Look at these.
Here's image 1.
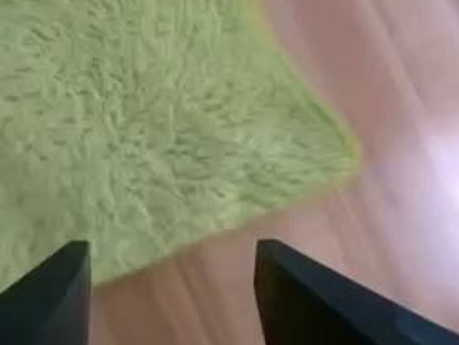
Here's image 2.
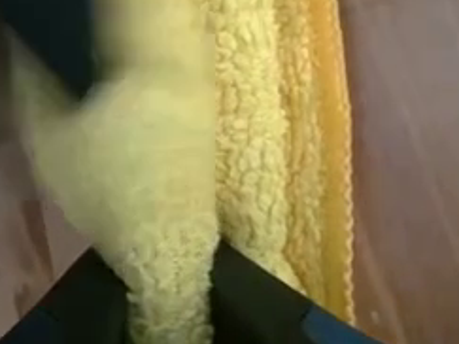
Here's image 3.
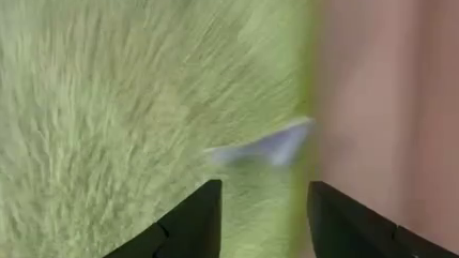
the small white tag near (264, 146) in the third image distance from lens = 4.9 inches
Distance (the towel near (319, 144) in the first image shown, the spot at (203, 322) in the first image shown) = 3.1 inches
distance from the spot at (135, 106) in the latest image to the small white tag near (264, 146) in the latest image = 1.9 inches
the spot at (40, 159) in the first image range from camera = 5.9 inches
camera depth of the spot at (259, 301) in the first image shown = 4.1 inches
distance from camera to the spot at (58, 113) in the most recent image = 5.0 inches
